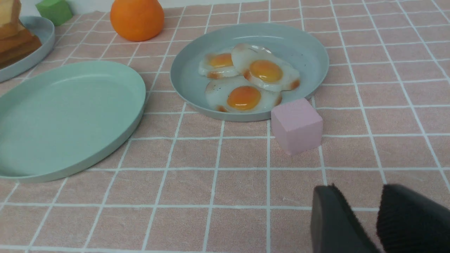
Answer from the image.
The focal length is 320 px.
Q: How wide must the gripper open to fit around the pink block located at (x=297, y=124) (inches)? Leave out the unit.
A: 1.9
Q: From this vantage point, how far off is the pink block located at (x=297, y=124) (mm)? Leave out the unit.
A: 276
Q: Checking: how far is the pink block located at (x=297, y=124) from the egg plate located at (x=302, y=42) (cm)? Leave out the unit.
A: 18.4
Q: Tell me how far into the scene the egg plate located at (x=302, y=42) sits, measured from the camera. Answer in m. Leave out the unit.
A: 0.418
